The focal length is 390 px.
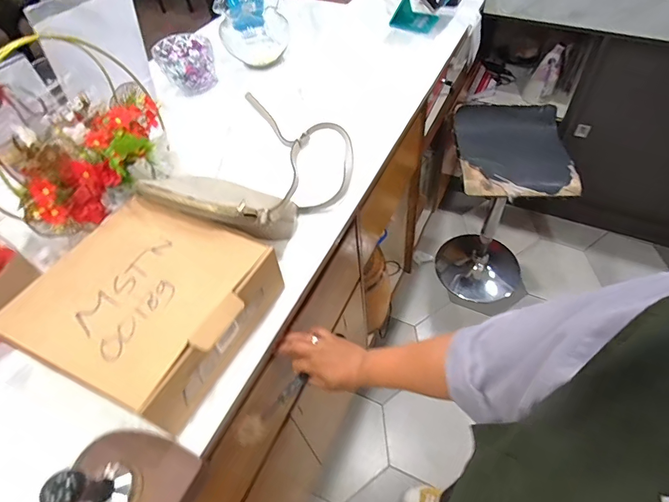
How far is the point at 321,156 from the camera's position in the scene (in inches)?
35.94

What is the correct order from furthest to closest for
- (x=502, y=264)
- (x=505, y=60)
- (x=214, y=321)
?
1. (x=505, y=60)
2. (x=502, y=264)
3. (x=214, y=321)

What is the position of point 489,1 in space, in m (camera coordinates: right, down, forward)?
(0.576, -0.919, 1.394)

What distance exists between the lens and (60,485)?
0.43 meters

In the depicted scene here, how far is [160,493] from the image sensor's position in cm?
49.9

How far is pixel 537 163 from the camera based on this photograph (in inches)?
47.71

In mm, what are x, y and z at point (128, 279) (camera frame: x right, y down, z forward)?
(-272, 39, 563)

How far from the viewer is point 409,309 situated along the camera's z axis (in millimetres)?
1657

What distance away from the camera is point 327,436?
1320 millimetres

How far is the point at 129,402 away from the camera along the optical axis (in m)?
0.47

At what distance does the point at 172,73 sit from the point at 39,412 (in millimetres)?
824

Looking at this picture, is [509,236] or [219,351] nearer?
[219,351]

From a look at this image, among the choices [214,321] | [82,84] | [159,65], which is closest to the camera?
[214,321]

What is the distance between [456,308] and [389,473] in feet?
2.17

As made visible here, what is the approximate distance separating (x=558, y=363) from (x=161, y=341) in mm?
434

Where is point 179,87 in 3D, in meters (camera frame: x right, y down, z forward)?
(-0.404, -0.433, 1.098)

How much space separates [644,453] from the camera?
16.4 centimetres

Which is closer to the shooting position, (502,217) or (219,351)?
(219,351)

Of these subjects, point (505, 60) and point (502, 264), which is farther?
point (505, 60)

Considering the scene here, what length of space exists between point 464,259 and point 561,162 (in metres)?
0.58

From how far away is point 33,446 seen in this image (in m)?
0.57

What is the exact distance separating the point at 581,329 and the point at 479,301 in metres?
1.47

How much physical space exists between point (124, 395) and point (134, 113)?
523 millimetres
